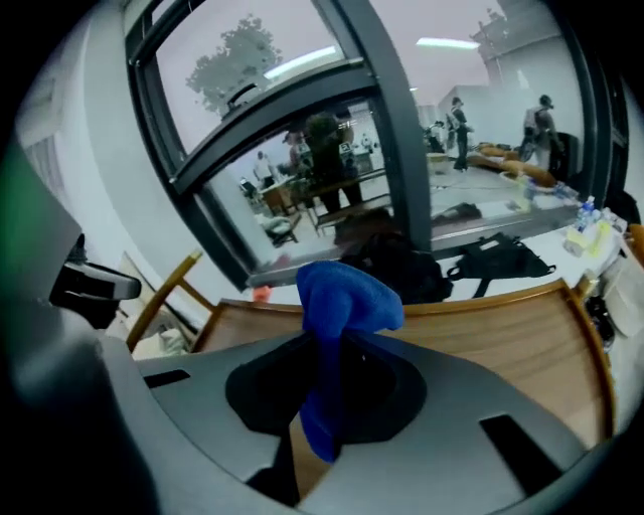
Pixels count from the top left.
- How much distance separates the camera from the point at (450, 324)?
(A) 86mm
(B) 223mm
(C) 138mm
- (C) 138mm
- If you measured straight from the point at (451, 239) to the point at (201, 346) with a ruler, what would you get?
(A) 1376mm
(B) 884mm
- (B) 884mm
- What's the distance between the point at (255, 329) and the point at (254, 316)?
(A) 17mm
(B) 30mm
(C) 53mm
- (B) 30mm
